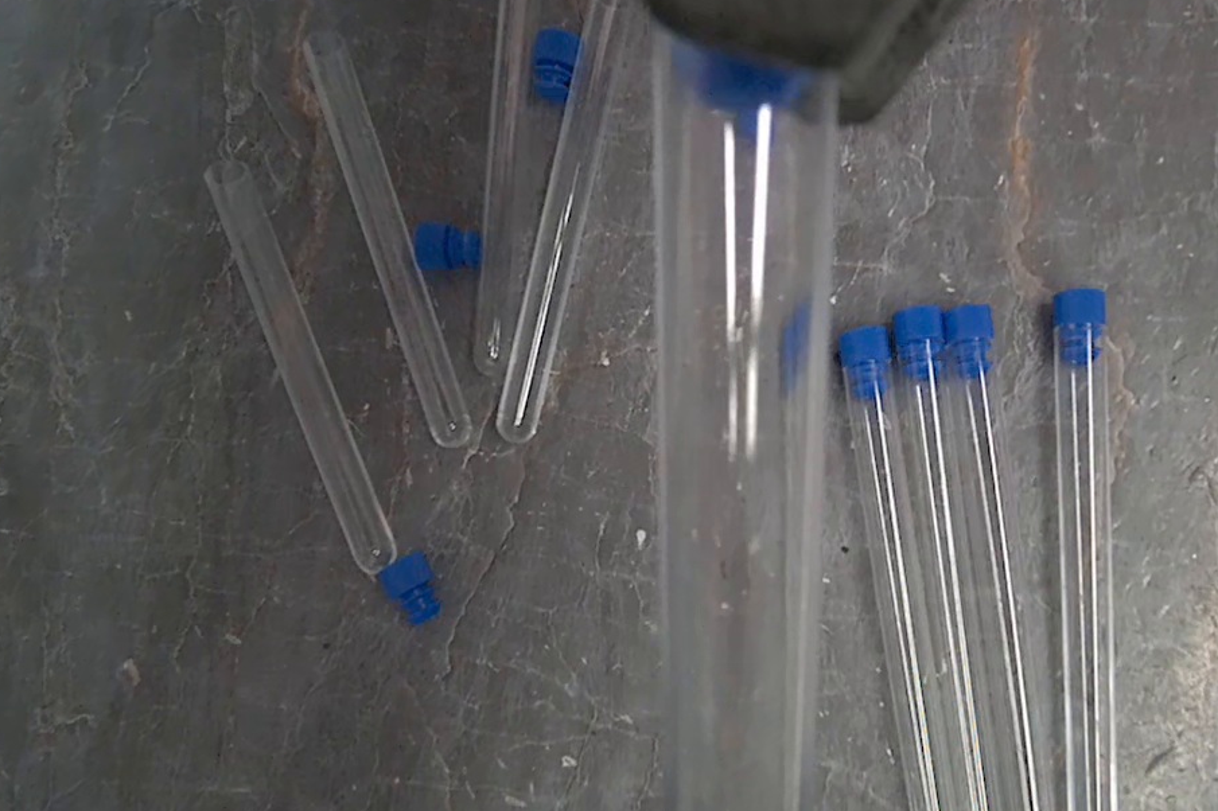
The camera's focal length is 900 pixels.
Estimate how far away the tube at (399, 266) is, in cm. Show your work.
Real span ≈ 15.8 cm
Edge pixels: (321, 33), (461, 447)
Apparent span = √((461 - 321)² + (447 - 33)²) = 437 px
Distance from the camera = focal length × real span / apparent span = 900 × 15.8 / 437 = 32.5 cm
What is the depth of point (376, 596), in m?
0.307
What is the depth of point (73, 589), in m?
0.322
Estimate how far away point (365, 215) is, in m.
0.325
